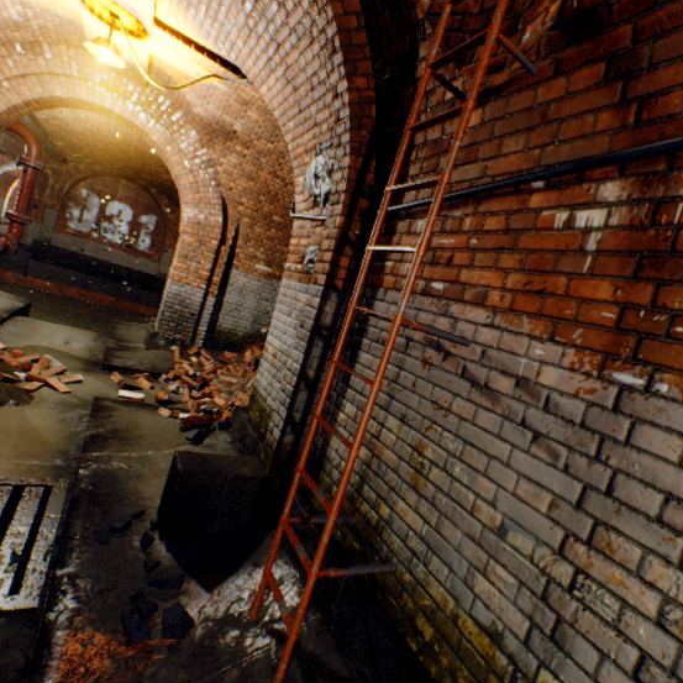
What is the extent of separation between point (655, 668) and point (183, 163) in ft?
29.0

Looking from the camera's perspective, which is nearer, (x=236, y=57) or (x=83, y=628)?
(x=83, y=628)

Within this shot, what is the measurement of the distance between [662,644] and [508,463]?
69cm

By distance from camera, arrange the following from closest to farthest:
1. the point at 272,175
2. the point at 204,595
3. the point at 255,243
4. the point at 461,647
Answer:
the point at 461,647 → the point at 204,595 → the point at 272,175 → the point at 255,243

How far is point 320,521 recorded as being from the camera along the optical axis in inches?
90.6

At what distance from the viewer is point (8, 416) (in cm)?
428

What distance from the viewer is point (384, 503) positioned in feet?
7.34

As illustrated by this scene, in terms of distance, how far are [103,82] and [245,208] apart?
9.57 feet

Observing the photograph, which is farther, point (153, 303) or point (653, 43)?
point (153, 303)

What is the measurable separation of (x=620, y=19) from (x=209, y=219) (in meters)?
7.58

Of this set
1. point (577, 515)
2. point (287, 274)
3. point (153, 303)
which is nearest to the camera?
point (577, 515)

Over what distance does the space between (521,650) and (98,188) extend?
23518mm

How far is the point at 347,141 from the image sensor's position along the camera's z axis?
9.63 ft

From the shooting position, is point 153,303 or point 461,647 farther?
point 153,303

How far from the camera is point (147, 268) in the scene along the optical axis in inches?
835

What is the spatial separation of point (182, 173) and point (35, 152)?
8.03 feet

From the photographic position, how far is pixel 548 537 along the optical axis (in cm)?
143

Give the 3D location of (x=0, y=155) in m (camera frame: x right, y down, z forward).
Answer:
(-20.08, -11.00, 24.47)

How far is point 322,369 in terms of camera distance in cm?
319

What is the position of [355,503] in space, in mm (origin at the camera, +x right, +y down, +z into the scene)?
(91, 1026, 2473)

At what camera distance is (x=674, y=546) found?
43.9 inches

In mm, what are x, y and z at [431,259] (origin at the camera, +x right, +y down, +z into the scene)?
(539, -481, 2335)

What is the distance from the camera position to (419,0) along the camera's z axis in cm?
230
